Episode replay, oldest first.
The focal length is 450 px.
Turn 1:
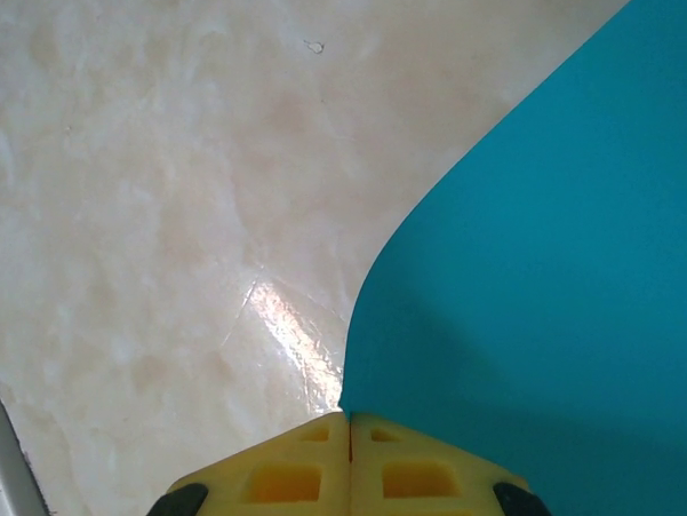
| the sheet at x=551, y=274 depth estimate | 9 cm. |
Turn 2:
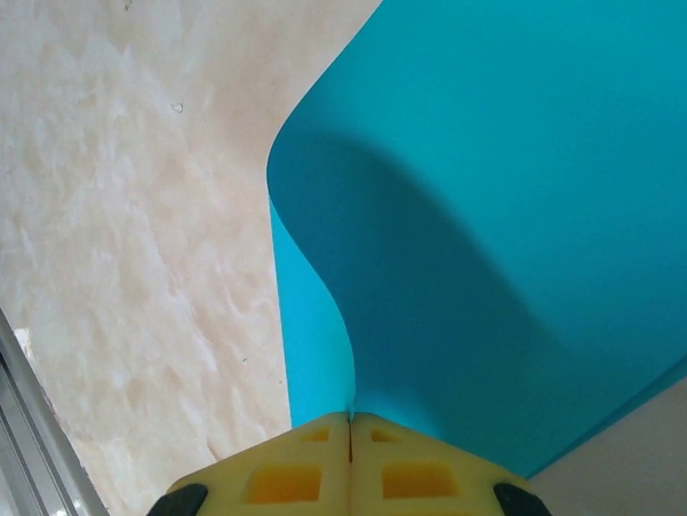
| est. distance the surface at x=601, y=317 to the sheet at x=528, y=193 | 3 cm. |
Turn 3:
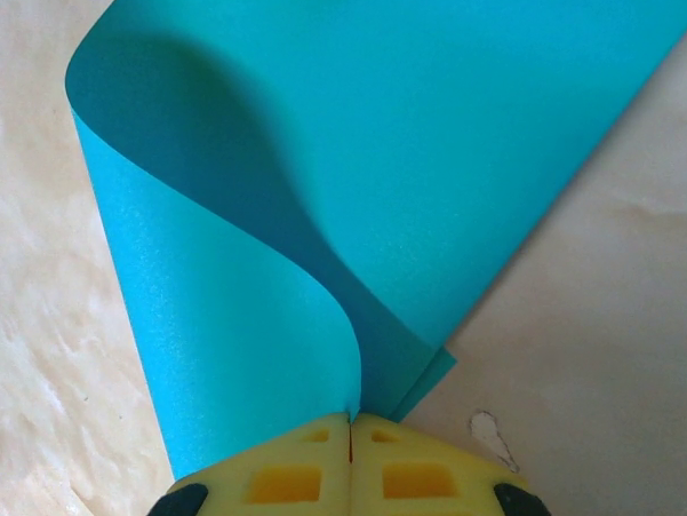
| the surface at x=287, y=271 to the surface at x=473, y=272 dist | 4 cm. |
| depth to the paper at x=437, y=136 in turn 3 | 7 cm. |
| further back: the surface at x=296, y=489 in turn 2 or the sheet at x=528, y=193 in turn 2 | The sheet at x=528, y=193 in turn 2. |
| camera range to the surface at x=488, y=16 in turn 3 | 7 cm. |
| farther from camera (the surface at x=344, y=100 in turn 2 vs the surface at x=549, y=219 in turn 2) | The surface at x=344, y=100 in turn 2. |
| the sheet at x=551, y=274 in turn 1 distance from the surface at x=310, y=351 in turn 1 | 7 cm. |
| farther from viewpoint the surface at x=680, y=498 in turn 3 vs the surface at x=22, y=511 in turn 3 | The surface at x=22, y=511 in turn 3. |
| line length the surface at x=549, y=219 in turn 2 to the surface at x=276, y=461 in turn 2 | 7 cm. |
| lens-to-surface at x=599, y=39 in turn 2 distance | 9 cm. |
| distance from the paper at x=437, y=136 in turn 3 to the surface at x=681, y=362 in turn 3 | 5 cm. |
